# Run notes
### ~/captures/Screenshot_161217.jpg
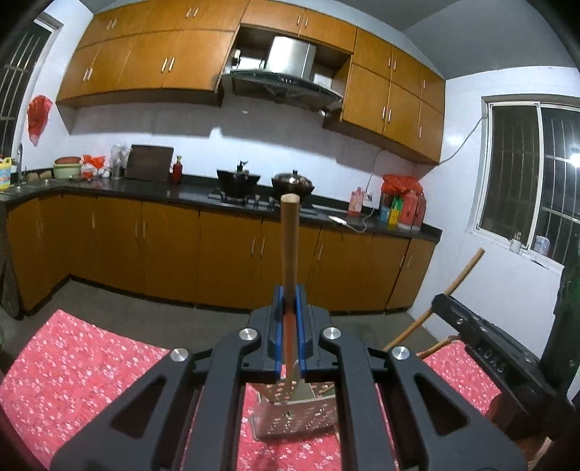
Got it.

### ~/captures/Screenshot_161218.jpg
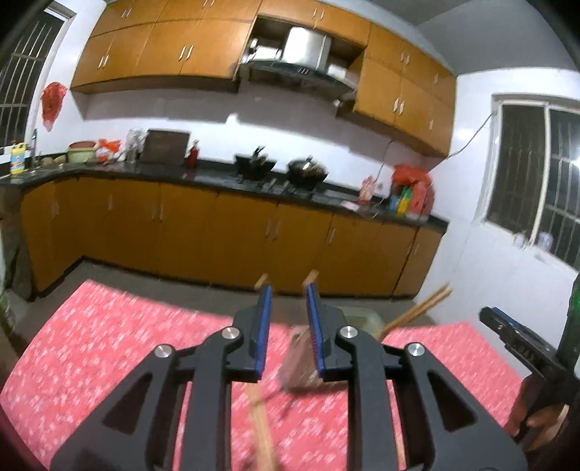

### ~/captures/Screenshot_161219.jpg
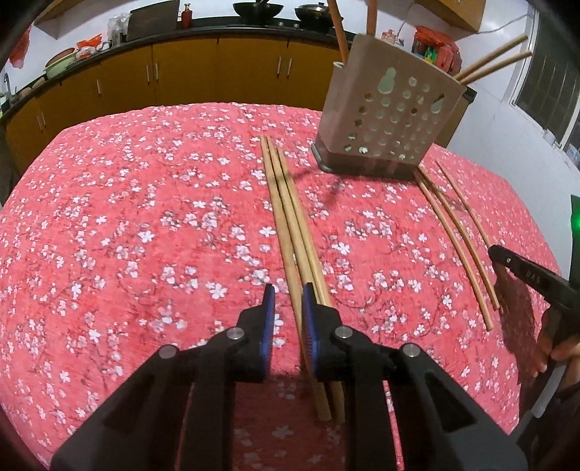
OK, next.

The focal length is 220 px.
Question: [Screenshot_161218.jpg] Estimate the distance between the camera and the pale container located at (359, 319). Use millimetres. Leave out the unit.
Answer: 326

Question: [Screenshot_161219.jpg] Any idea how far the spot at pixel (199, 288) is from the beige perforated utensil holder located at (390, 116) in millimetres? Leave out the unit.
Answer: 211

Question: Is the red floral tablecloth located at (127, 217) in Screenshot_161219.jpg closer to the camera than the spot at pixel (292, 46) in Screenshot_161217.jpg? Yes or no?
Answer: Yes

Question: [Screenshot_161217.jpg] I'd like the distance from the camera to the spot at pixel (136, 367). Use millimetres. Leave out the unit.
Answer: 279

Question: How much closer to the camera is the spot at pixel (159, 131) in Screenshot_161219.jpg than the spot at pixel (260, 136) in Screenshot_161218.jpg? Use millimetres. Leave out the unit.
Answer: 1492

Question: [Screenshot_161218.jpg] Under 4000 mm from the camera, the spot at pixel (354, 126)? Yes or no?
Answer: Yes

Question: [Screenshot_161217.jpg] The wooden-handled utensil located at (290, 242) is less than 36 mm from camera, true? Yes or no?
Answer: No

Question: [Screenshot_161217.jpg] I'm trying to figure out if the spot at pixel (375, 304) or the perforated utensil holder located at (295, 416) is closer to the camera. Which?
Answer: perforated utensil holder located at (295, 416)

